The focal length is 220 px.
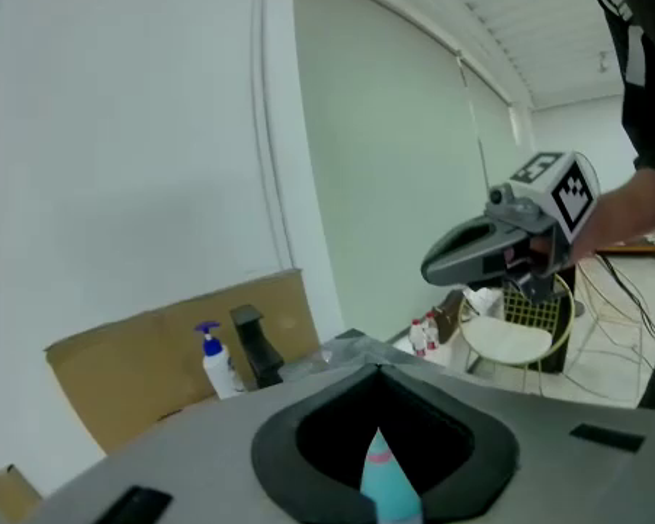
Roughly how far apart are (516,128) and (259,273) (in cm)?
406.6

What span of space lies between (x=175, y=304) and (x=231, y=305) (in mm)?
126

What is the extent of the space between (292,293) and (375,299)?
20.86 inches

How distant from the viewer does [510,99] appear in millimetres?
2045

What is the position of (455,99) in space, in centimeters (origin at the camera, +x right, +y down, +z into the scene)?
(97.5, -134.6, 131.7)

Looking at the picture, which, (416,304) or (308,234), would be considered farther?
(416,304)

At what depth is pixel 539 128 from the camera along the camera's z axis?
7.356ft

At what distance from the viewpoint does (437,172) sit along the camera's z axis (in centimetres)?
119.3

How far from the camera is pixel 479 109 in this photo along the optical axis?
154.9 centimetres

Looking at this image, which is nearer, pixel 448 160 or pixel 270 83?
pixel 270 83

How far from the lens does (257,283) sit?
0.529 meters

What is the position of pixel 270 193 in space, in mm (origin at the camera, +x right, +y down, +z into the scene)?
(-147, -171, 550)

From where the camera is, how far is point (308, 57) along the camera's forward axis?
29.51 inches

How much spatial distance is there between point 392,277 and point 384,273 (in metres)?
0.064

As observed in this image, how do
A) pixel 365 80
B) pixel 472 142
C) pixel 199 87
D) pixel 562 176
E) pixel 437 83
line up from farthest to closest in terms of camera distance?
pixel 472 142, pixel 437 83, pixel 365 80, pixel 199 87, pixel 562 176

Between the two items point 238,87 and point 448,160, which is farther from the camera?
point 448,160

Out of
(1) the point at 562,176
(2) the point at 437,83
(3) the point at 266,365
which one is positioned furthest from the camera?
(2) the point at 437,83

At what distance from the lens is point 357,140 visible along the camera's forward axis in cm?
89.6

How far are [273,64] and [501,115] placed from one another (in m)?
3.067

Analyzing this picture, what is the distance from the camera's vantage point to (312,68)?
76.5 cm

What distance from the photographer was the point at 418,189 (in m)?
1.107

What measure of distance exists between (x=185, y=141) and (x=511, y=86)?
3.814 m

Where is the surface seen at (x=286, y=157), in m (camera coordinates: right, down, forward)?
(-0.112, -0.268, 0.541)
